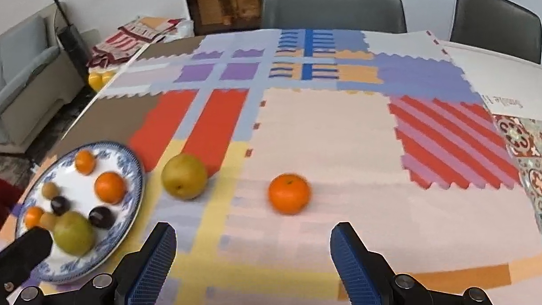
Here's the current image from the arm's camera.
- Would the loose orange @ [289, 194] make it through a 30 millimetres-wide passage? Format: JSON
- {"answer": false}
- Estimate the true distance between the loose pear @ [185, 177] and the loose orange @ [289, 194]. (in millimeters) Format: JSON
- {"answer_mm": 104}
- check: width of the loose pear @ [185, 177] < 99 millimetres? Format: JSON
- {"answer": true}
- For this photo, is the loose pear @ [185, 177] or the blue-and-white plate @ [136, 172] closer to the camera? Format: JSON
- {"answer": "loose pear"}
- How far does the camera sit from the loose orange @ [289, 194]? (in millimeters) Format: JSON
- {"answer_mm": 250}
